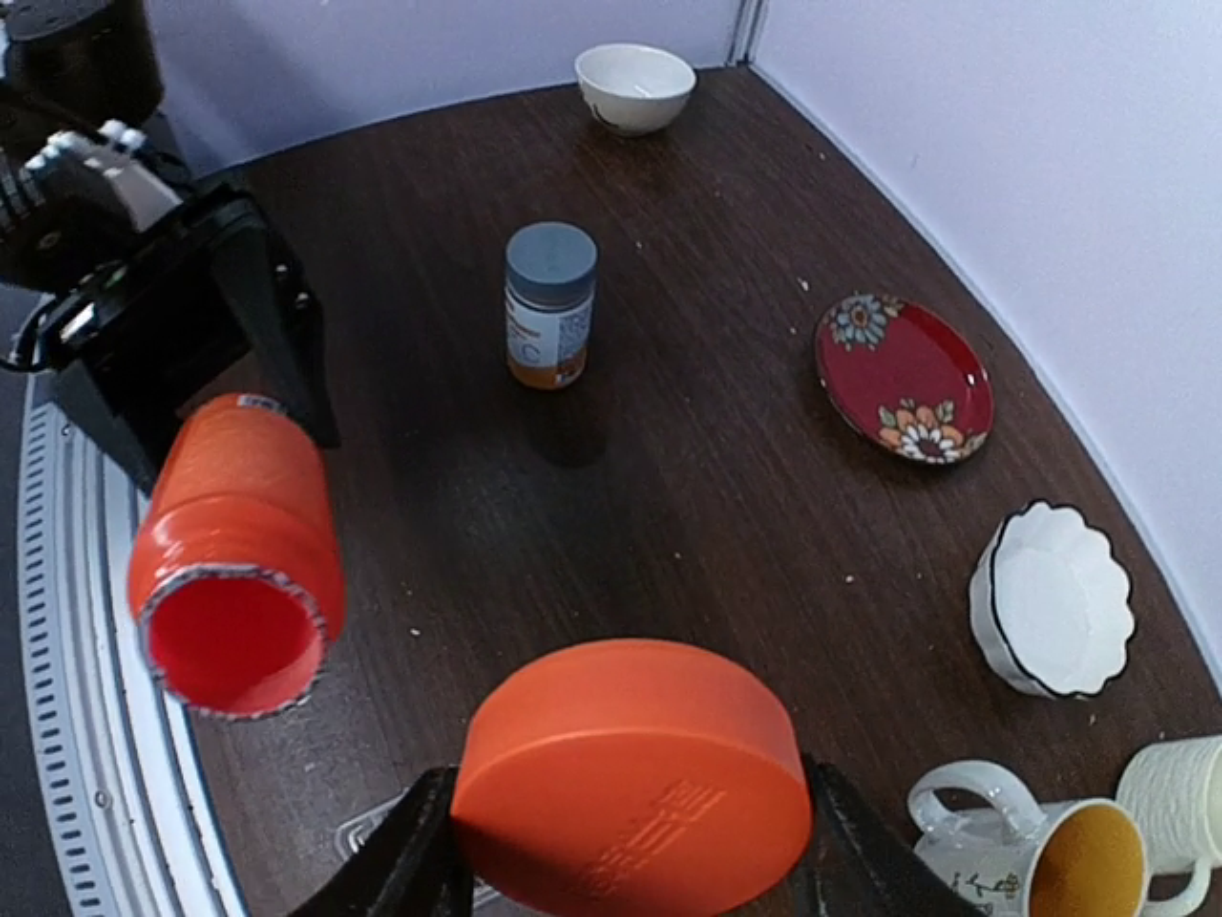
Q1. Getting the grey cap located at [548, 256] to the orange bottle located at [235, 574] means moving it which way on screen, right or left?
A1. left

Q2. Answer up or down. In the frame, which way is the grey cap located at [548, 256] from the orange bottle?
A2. up

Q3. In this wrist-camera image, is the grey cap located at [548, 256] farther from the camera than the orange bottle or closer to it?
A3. farther

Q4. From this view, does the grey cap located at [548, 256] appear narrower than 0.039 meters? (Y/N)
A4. N

